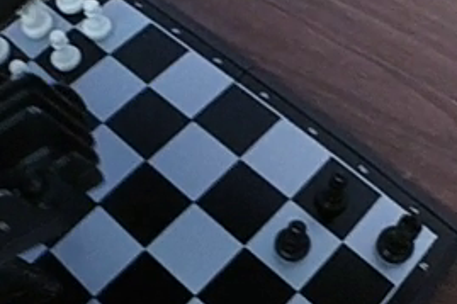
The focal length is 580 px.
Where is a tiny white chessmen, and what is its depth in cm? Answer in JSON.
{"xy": [33, 26], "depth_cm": 31.2}
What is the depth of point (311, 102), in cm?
31.0
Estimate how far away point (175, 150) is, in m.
0.281
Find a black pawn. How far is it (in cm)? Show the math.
Location: (394, 243)
Edge pixels: (380, 255), (422, 225)
Span in the image = √((422 - 380)² + (255 - 225)²) = 52 px
Actual span ≈ 2.3 cm
Depth = focal length × actual span / span in the image = 580 × 2.3 / 52 = 25.7 cm
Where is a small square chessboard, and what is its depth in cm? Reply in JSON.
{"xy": [214, 157], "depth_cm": 27.8}
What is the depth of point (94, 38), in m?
0.314
